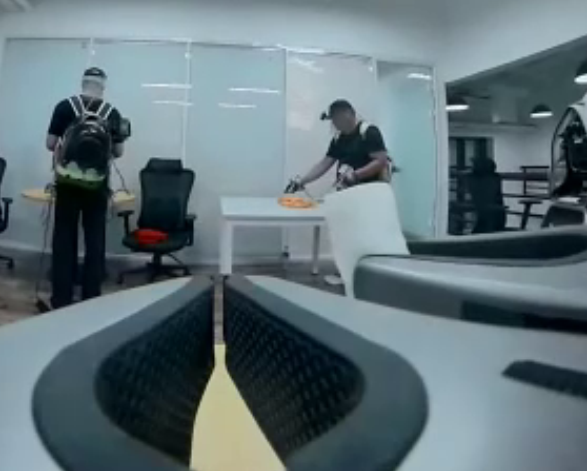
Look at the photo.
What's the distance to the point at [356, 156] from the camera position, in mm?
2297 millimeters.

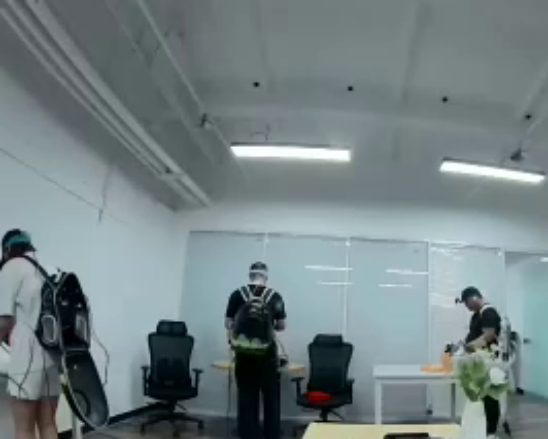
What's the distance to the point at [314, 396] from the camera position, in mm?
2631 millimeters.

